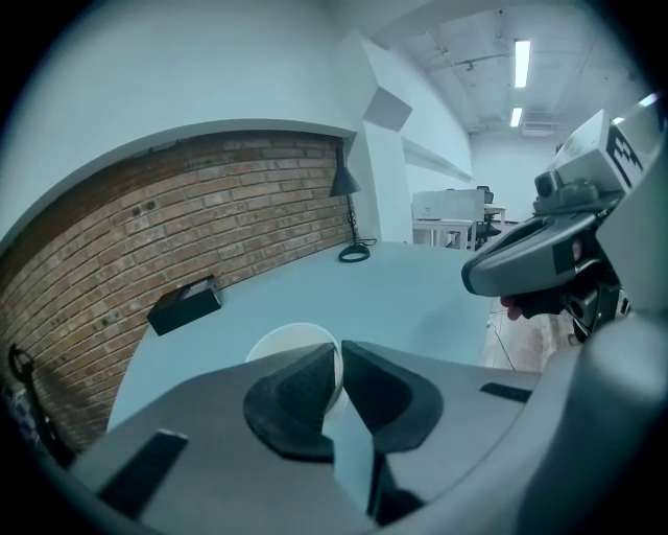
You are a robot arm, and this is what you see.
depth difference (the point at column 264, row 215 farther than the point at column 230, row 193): 11.5 cm.
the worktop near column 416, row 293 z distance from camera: 38.3 cm.
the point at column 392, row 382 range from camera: 6.0 cm.
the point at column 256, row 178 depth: 63.3 cm.
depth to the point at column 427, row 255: 59.2 cm.
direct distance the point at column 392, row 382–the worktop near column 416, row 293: 37.4 cm.
